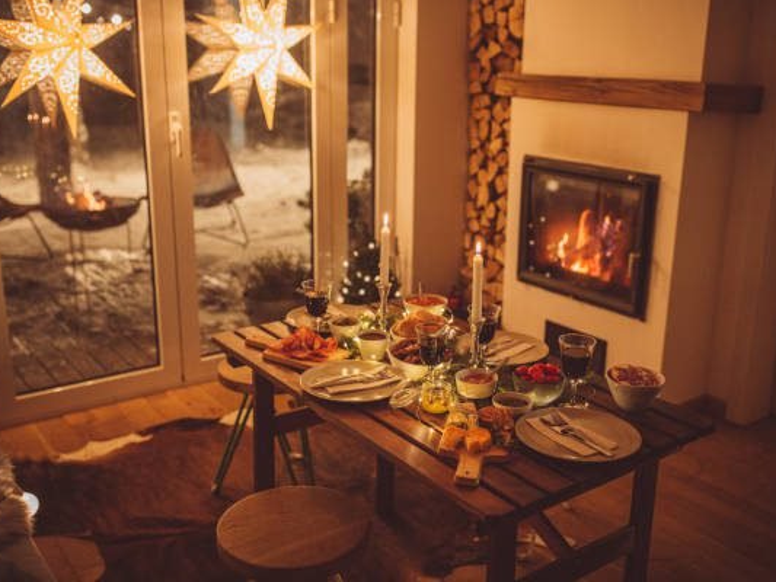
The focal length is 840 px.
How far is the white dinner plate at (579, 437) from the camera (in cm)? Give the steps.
Edge pixels: (515, 434), (640, 434)
True size ≈ 29.3 cm
Size in pixels = 640 - 515 = 125 px
Depth = focal length * true size / size in pixels = 840 * 29.3 / 125 = 196.9 cm
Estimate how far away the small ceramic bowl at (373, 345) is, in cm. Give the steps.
Edge pixels: (373, 329), (373, 361)
True size ≈ 9.1 cm
Size in pixels = 361 - 329 = 32 px
Depth = focal length * true size / size in pixels = 840 * 9.1 / 32 = 238.9 cm
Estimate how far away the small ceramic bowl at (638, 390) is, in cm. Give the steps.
Edge pixels: (605, 381), (665, 381)
True size ≈ 14.7 cm
Size in pixels = 665 - 605 = 60 px
Depth = focal length * true size / size in pixels = 840 * 14.7 / 60 = 205.8 cm
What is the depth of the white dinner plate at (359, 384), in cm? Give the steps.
Edge pixels: (299, 379), (406, 379)
True size ≈ 29.2 cm
Size in pixels = 406 - 299 = 107 px
Depth = focal length * true size / size in pixels = 840 * 29.2 / 107 = 229.2 cm
